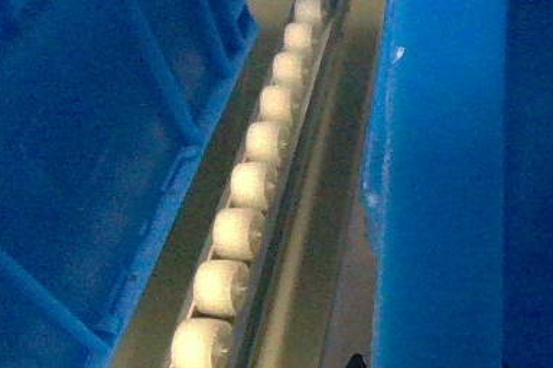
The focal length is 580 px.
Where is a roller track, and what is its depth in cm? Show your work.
Location: (227, 280)
Opposite edges: (193, 279), (260, 303)
Span in pixels = √((260 − 193)² + (303 − 279)²) = 71 px
Physical span ≈ 4.0 cm
Depth = focal length × physical span ÷ span in pixels = 580 × 4.0 ÷ 71 = 32.7 cm
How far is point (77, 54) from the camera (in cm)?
24.4
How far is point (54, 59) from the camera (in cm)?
22.9
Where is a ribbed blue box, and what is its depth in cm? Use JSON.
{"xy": [16, 246], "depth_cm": 22.3}
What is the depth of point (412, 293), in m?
0.067
